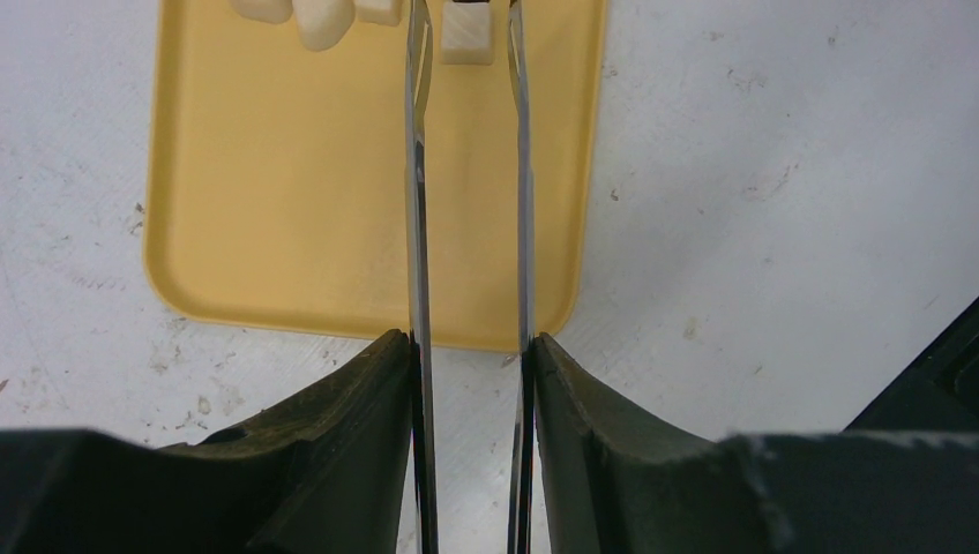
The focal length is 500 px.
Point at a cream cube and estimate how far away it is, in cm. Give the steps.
Position in the image: (460, 35)
Edges: (441, 32), (492, 32)
Size in the image = 492 − 441 = 51 px
True size ≈ 2.5 cm
Depth = focal length × true size / size in the image = 500 × 2.5 / 51 = 24.5 cm
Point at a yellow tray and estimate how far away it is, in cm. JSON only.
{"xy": [274, 254], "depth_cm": 26.2}
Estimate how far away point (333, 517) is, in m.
0.07
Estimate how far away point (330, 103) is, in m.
0.26
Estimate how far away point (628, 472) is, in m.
0.04
